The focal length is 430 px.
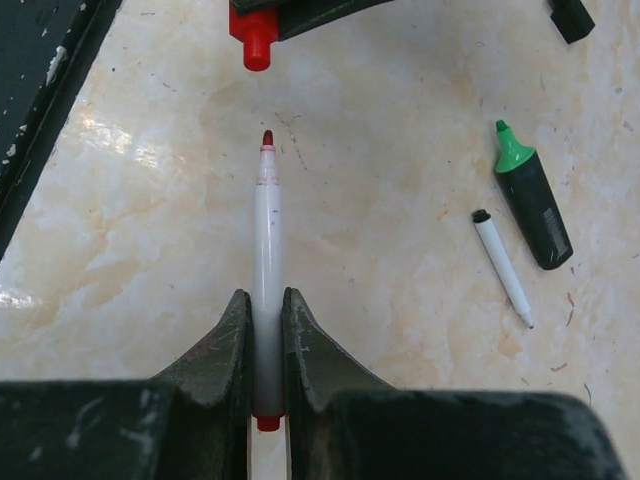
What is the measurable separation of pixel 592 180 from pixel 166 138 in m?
0.275

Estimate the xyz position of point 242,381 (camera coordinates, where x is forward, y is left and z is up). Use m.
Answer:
(0.090, 0.016, -0.030)

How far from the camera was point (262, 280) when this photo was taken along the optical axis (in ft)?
0.402

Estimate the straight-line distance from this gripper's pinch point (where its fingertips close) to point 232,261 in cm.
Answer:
6.6

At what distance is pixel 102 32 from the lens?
18.0 cm

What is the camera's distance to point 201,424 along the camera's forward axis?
0.146 ft

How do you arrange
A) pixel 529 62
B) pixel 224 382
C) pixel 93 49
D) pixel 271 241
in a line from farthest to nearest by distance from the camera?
pixel 529 62 → pixel 93 49 → pixel 271 241 → pixel 224 382

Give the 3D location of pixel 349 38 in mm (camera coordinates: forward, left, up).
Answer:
(227, -15, 105)

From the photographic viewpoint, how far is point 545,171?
11.25 inches

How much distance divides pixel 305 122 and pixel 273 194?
0.105 meters

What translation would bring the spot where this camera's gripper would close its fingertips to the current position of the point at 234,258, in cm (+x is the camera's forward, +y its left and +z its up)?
(6.0, 2.5, 1.3)

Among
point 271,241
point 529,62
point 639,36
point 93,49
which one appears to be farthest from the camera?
point 639,36

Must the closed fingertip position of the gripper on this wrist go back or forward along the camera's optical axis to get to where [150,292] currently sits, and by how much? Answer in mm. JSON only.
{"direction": "forward", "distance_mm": 45}

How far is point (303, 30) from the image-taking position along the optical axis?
0.142 meters

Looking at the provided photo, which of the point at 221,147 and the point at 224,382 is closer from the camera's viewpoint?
the point at 224,382

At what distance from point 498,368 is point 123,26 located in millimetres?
281

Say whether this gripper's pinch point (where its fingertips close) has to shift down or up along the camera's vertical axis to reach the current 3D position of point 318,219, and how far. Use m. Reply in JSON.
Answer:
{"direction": "up", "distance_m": 0.032}

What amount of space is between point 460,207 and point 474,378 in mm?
105

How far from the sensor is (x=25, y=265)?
0.565 feet

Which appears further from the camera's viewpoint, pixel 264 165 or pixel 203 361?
pixel 264 165

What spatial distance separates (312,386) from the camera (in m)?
0.074

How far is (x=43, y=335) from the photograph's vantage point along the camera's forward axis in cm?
17.6

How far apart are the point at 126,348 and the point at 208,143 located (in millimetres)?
102

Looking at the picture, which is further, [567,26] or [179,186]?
[567,26]

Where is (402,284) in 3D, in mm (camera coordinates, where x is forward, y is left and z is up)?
(247, -46, -25)

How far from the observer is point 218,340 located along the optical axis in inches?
3.85

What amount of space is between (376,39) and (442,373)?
19.3 centimetres
